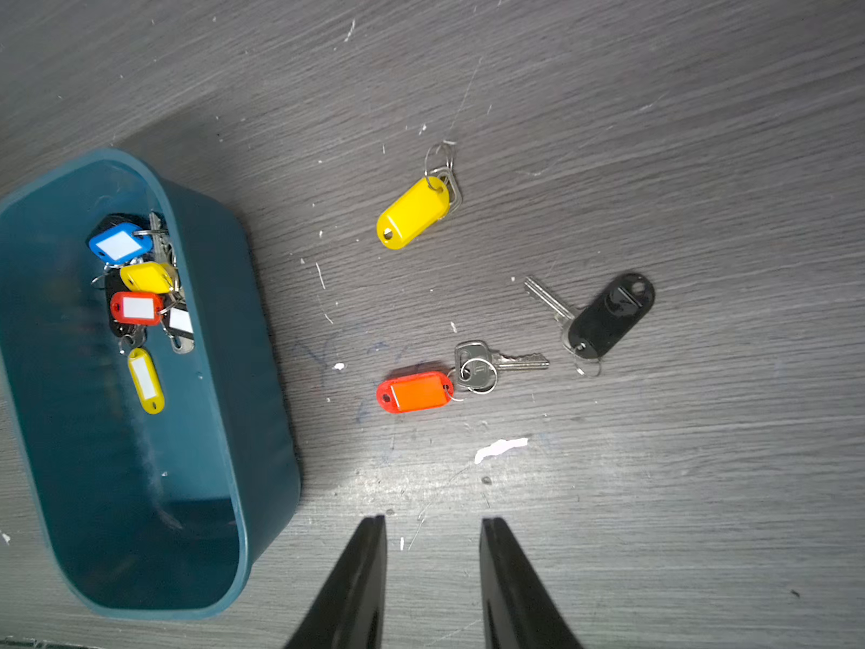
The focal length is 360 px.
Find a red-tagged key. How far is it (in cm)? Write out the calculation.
Position in the image: (424, 390)
Edges: (376, 399), (453, 386)
Apparent span = √((453 - 376)² + (399 - 386)²) = 78 px
True span ≈ 5.0 cm
Distance = focal length × true span / apparent span = 360 × 5.0 / 78 = 23.1 cm
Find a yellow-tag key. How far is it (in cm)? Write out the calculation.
Position in the image: (431, 199)
Edges: (392, 248), (452, 165)
Apparent span = √((452 - 392)² + (248 - 165)²) = 102 px
True span ≈ 5.7 cm
Distance = focal length × true span / apparent span = 360 × 5.7 / 102 = 20.1 cm
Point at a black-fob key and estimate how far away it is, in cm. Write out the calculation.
Position in the image: (618, 307)
Edges: (594, 299), (626, 332)
Apparent span = √((626 - 594)² + (332 - 299)²) = 46 px
True span ≈ 2.3 cm
Distance = focal length × true span / apparent span = 360 × 2.3 / 46 = 18.0 cm
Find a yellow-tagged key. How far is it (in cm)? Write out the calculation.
Position in the image: (142, 370)
Edges: (135, 349), (157, 413)
Apparent span = √((157 - 135)² + (413 - 349)²) = 68 px
True span ≈ 4.9 cm
Distance = focal length × true span / apparent span = 360 × 4.9 / 68 = 25.9 cm
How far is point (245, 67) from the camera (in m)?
0.243
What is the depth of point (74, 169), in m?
0.203
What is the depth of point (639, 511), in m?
0.198
